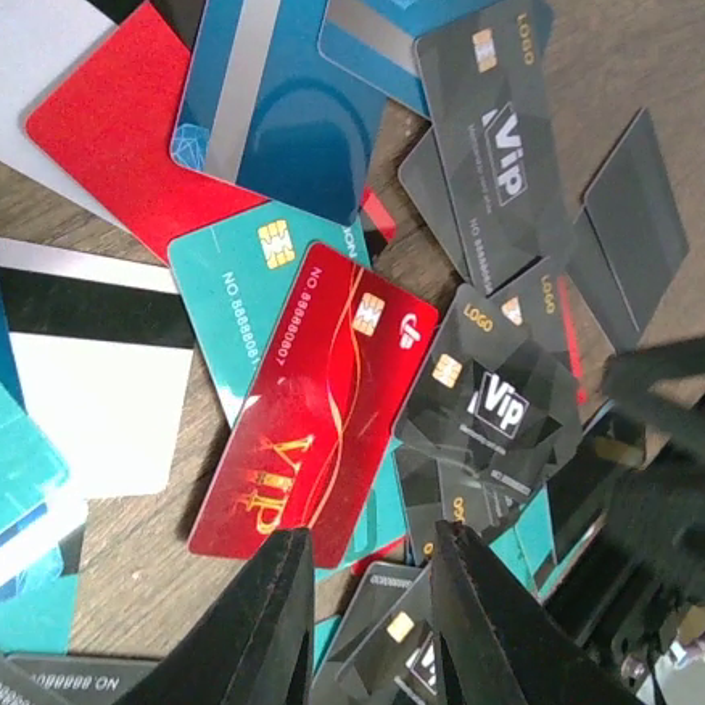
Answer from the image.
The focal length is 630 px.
sideways offset of the teal card located at <237, 267> from fingertips: 33 millimeters left
the red VIP card located at <348, 348> fingertip range: 88 millimeters
